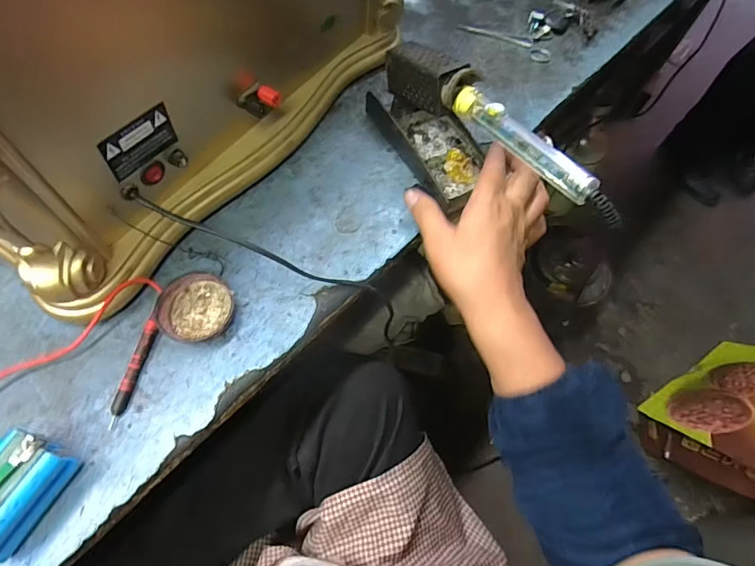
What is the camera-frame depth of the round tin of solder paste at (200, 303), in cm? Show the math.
Edges: (155, 307), (235, 307)
Actual size across the line of sight ~ 6.9 cm
Apparent size = 235 - 155 = 80 px
Focal length ~ 450 px
Depth = focal length * actual size / apparent size = 450 * 6.9 / 80 = 38.8 cm
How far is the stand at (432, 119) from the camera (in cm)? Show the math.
Edges: (387, 52), (478, 169)
Actual size across the line of sight ~ 14.6 cm
Apparent size = sqrt((478 - 387)**2 + (169 - 52)**2) = 148 px
Depth = focal length * actual size / apparent size = 450 * 14.6 / 148 = 44.4 cm
